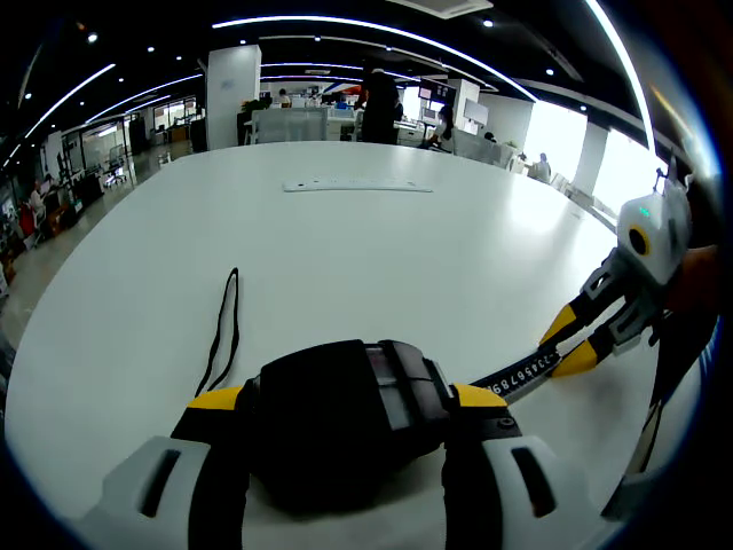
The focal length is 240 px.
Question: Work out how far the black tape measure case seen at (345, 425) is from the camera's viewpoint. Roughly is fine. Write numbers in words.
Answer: Six centimetres

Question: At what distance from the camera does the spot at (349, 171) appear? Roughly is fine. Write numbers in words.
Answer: Fifty-one centimetres

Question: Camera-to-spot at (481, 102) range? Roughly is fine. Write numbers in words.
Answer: Four hundred fifty-six centimetres

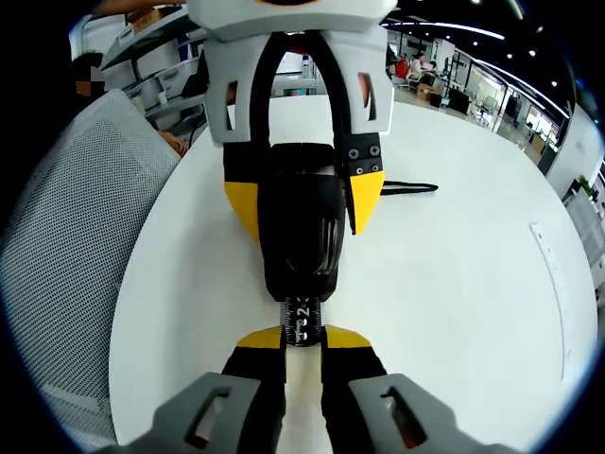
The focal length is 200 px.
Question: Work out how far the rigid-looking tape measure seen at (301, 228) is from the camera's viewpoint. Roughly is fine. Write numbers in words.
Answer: Nine centimetres

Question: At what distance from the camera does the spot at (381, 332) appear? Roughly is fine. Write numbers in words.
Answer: Twelve centimetres

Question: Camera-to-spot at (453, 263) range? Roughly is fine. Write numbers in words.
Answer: Fifteen centimetres

